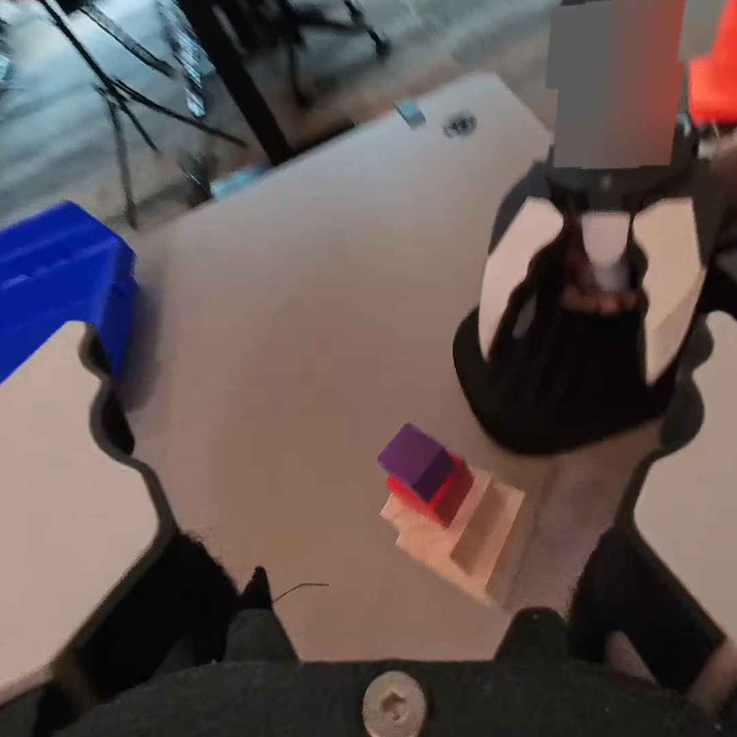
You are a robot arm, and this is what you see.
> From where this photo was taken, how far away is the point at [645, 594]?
2.7 inches
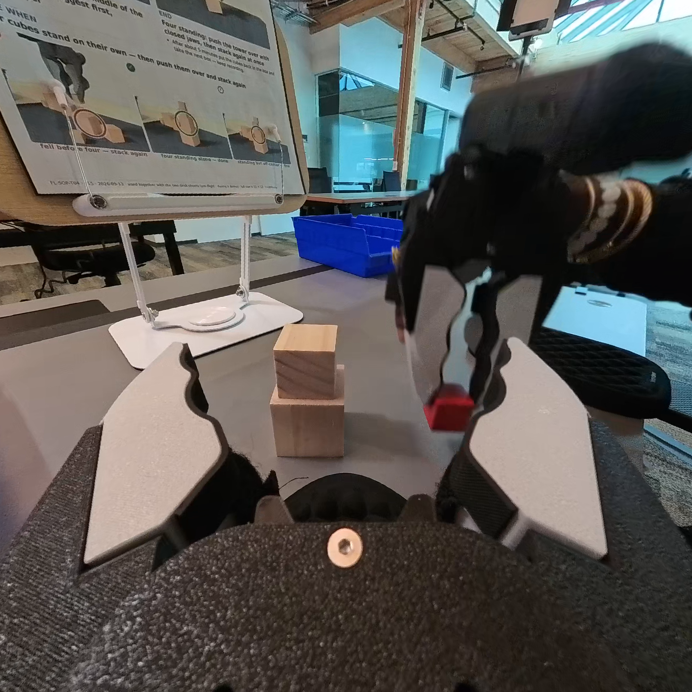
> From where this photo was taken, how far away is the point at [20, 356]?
13.0 inches
